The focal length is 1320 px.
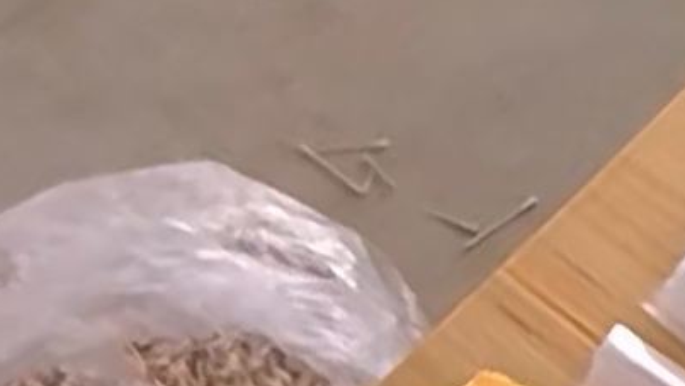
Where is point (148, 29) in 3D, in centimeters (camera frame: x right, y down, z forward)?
(-17.4, -14.6, 119.9)

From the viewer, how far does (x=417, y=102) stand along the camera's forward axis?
44.88 inches

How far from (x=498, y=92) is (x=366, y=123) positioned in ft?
0.399

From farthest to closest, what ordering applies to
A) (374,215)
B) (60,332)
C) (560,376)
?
1. (374,215)
2. (60,332)
3. (560,376)

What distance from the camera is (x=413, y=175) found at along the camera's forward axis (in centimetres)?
111.6

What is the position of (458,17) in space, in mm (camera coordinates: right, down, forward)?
(103, -155, 1177)

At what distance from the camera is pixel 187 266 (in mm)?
868

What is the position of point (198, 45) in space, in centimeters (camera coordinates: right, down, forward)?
(-12.6, -12.9, 116.7)

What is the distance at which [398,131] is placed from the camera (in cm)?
112.8

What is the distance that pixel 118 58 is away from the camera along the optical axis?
1208 mm

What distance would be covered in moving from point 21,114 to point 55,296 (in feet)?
1.304

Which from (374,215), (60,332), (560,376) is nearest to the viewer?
(560,376)

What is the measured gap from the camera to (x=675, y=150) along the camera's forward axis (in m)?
0.562

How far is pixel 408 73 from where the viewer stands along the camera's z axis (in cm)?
115.1

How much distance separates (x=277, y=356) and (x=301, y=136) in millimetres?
258

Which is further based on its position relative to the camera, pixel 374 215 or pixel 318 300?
pixel 374 215

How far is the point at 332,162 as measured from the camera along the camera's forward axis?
43.65 inches

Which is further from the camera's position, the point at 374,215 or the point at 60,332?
the point at 374,215

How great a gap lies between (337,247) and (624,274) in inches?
17.93

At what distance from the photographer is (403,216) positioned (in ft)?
3.627

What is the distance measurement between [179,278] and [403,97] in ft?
1.127

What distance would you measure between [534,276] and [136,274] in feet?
1.345
